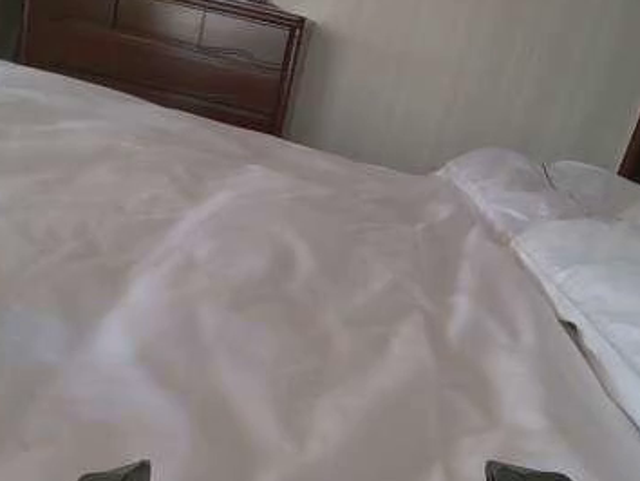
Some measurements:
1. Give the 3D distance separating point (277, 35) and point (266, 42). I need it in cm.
5.1 cm
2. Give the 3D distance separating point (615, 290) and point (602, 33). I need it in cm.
296.9 cm
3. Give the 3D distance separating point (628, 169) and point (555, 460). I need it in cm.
317.4 cm
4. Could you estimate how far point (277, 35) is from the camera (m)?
2.902 m
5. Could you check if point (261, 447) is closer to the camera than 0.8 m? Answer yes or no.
yes
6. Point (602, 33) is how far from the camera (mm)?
3295 mm
